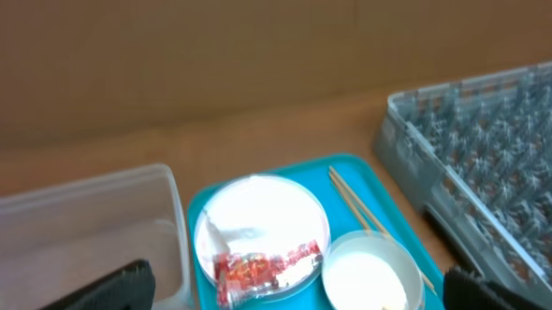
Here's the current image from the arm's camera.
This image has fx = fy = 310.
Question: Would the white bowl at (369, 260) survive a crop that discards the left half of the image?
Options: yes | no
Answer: yes

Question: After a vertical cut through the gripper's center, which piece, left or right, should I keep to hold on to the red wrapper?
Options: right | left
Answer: left

